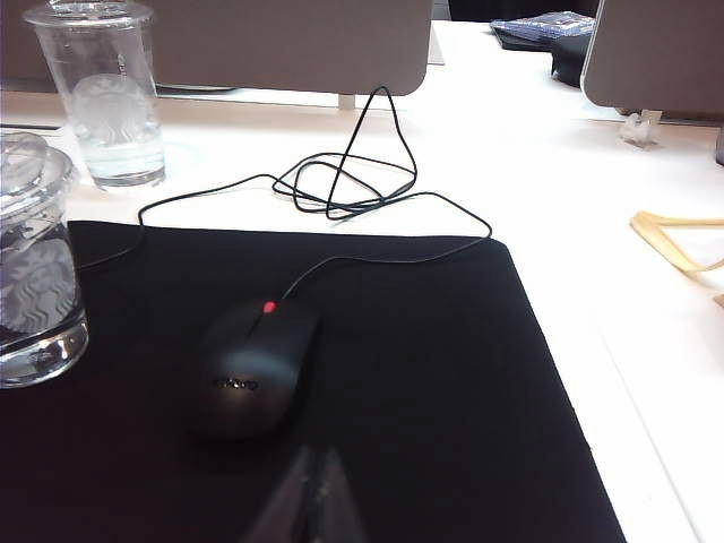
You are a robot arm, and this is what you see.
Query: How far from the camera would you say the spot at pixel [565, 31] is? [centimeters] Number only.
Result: 100.1
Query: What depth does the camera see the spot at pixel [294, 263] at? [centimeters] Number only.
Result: 38.0
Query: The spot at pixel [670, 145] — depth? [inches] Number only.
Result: 24.6
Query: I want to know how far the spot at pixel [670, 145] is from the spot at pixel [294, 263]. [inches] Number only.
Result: 20.0
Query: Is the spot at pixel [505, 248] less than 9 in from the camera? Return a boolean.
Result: false
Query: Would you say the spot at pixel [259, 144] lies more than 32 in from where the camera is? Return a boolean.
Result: false
